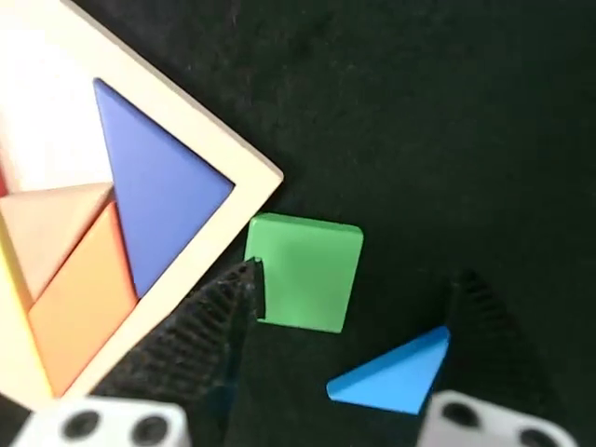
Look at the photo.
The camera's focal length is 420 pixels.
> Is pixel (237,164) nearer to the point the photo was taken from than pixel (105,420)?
nope
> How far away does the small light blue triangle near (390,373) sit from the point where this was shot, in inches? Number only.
5.9
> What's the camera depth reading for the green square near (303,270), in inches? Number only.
5.2
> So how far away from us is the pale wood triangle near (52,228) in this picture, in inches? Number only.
5.2
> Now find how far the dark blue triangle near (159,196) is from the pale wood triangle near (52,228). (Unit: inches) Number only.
1.5
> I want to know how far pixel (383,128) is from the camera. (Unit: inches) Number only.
5.1
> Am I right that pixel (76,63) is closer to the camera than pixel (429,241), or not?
yep
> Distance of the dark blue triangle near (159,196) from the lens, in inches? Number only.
5.0
